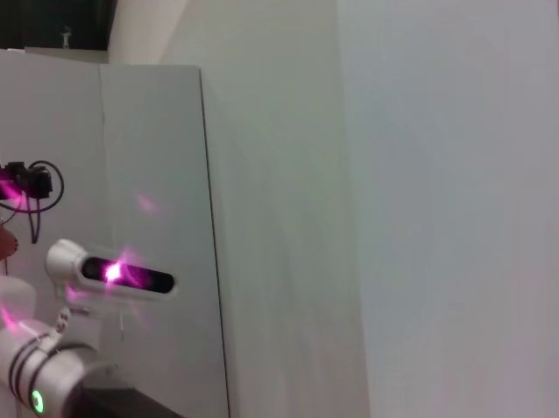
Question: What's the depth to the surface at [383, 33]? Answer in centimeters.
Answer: 69.4 cm

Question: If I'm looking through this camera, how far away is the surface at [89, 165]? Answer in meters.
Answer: 1.901 m

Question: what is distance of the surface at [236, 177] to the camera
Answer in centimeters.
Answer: 171.6 cm

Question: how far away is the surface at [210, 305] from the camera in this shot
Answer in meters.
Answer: 1.981 m

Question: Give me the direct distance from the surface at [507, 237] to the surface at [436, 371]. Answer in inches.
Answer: 8.3 in

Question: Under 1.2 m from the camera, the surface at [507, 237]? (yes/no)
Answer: yes

